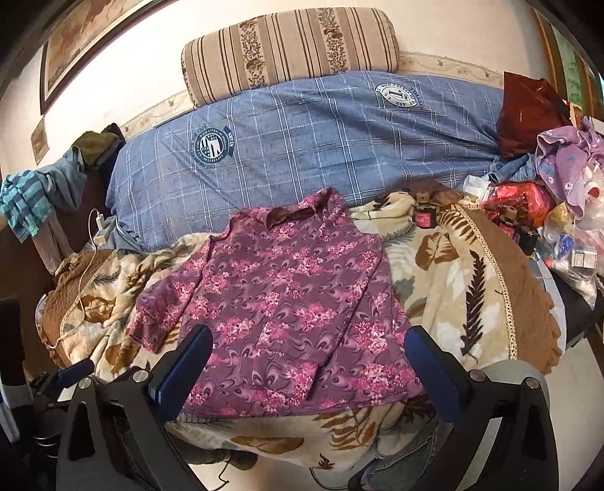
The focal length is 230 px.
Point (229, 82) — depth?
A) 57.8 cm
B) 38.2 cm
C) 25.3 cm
A)
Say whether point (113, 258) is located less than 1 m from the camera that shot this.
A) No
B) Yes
B)
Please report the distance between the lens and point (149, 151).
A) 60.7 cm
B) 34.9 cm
A)
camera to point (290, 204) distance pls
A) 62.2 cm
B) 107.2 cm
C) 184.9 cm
A)
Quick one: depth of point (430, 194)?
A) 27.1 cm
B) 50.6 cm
B)
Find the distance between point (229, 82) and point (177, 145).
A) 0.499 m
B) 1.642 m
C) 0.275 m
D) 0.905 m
C)
